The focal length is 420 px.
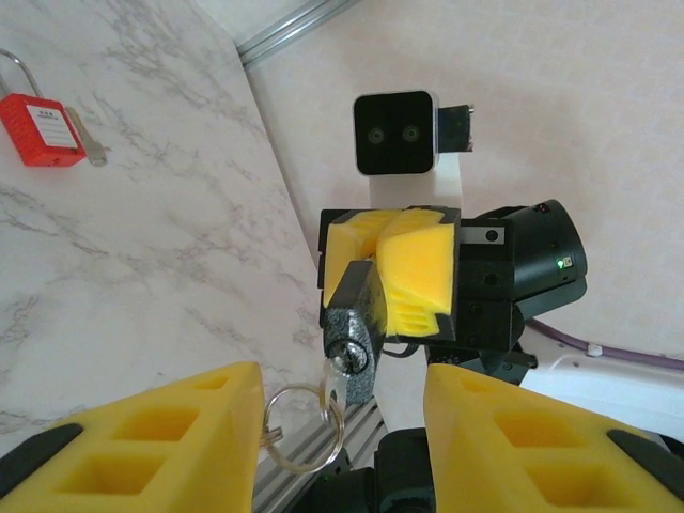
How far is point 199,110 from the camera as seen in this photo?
0.57 meters

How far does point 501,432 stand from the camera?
6.7cm

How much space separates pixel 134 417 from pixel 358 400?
6.1 centimetres

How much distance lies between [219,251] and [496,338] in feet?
1.16

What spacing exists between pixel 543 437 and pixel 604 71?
79.3cm

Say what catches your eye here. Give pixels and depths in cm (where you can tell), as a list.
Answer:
- key ring [305, 426]
- grey padlock [353, 321]: 10.5 cm
- silver key [338, 374]: 10.9 cm

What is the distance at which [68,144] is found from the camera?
30.4 cm

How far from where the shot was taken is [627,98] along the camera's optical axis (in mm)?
662

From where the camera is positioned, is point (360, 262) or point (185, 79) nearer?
point (360, 262)

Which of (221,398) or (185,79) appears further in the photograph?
(185,79)

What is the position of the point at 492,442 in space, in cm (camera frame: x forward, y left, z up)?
(6.2, -2.3, -2.8)

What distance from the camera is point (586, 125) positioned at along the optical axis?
2.225 ft

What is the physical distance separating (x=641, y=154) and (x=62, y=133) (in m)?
0.77

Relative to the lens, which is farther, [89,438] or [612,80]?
[612,80]

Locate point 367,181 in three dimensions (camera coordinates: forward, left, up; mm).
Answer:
(785, -50, 138)

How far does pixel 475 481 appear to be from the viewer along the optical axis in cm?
6.2

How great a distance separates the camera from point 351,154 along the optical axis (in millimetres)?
798

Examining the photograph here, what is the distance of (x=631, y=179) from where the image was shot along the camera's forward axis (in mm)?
656
